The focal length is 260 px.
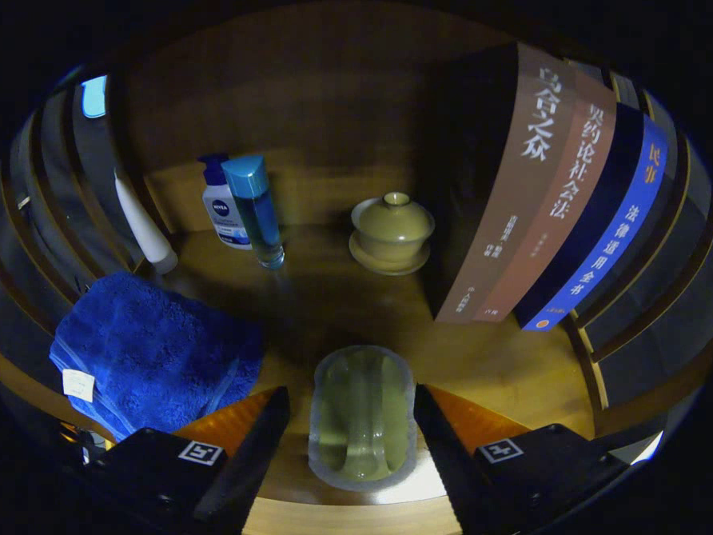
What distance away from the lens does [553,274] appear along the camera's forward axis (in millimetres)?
175

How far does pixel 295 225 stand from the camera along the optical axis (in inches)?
13.39

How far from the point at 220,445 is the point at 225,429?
13mm

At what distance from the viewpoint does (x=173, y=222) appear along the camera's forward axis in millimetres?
318

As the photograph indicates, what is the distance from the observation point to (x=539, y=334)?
21.8 cm

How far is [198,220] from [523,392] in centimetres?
45.1

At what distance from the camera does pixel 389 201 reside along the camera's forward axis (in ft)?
0.795

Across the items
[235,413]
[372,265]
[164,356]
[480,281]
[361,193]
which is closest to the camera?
[235,413]

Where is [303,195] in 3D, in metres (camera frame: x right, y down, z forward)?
(-0.064, -0.101, 0.302)

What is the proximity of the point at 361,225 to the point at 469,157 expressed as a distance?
0.126m

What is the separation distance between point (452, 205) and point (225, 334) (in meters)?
0.211

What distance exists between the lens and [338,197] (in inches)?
12.07

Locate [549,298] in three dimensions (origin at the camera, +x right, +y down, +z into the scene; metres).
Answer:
(0.168, 0.027, 0.182)

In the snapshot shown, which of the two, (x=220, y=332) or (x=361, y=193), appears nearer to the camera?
(x=220, y=332)

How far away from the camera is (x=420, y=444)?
14.7 cm

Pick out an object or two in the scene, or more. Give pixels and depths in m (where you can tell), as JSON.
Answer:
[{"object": "white tube", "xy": [144, 223], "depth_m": 0.220}, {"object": "lidded green tea bowl", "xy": [393, 230], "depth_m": 0.234}, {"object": "white pump bottle", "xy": [221, 214], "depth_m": 0.260}, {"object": "blue-capped clear bottle", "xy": [257, 209]}, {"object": "folded blue towel", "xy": [156, 354], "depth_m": 0.132}, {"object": "wooden countertop", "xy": [508, 375], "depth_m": 0.188}]

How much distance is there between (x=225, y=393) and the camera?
0.152 m

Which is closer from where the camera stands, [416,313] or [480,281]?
[480,281]
